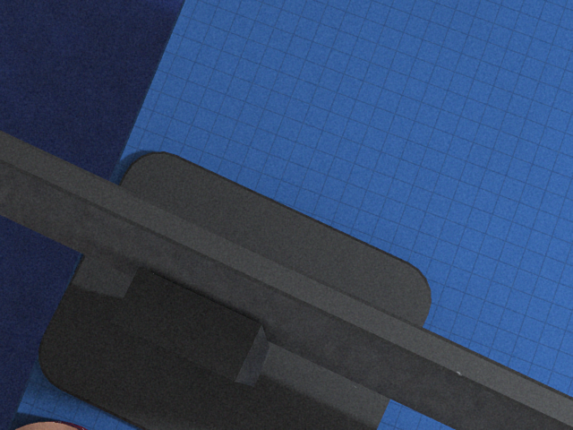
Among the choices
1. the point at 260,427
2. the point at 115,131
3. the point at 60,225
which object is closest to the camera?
the point at 60,225

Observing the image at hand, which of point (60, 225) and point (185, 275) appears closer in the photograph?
point (185, 275)

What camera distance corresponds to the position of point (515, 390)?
28.3cm

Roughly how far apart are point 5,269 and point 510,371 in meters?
1.368

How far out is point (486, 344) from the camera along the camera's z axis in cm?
72.1

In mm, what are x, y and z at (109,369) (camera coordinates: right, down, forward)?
(-113, 99, 708)

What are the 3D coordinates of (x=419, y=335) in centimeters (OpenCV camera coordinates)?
(3.4, 3.1, 28.5)

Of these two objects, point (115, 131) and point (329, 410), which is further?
point (115, 131)

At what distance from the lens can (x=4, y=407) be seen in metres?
1.541

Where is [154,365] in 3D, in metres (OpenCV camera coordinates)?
(-0.085, 0.096, 0.708)

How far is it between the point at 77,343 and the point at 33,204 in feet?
1.073

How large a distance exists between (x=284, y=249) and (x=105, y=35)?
3.243 ft

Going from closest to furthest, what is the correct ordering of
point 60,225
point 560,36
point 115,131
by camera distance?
point 60,225
point 560,36
point 115,131

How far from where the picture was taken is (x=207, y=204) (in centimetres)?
72.5

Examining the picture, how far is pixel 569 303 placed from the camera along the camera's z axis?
0.725m

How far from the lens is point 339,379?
70.7 cm

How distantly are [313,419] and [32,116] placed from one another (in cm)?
102.2

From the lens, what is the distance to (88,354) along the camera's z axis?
70.9 centimetres

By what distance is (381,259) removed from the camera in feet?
2.361

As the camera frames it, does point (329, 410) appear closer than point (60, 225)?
No

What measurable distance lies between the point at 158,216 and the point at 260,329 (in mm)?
166

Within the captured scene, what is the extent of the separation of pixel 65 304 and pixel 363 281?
0.193 metres

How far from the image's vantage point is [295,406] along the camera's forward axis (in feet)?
2.310
